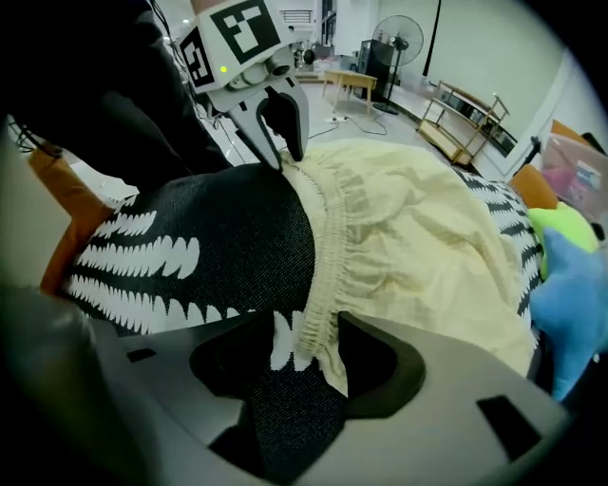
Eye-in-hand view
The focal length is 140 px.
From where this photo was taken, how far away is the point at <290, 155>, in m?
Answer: roughly 0.195 m
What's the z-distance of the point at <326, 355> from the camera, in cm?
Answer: roughly 9.1 cm
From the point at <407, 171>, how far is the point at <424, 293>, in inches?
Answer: roughly 5.6 in
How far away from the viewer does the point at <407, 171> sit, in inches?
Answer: roughly 5.7 in
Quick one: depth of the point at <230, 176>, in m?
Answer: roughly 0.192 m
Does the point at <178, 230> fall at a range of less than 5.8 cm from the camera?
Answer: no
